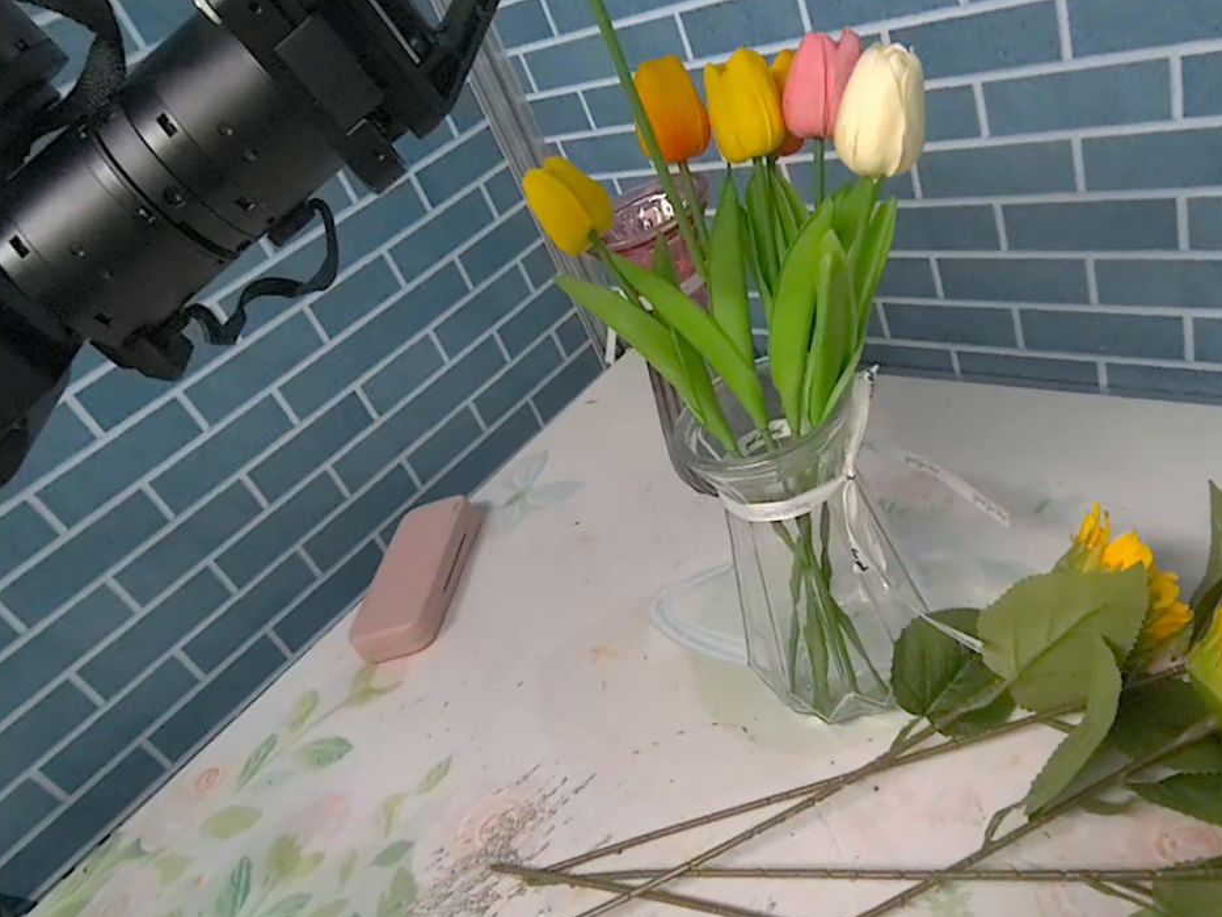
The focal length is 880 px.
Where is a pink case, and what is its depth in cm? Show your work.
Pixel: (408, 600)
Opposite edges: (378, 661), (458, 497)
Apparent span = sqrt((458 - 378)^2 + (661 - 497)^2) = 182 px
Actual span: about 15.3 cm
Distance = focal length * actual span / apparent span = 880 * 15.3 / 182 = 74.0 cm
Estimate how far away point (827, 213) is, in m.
0.385
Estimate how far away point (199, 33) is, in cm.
26.4
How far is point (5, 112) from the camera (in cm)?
25.9
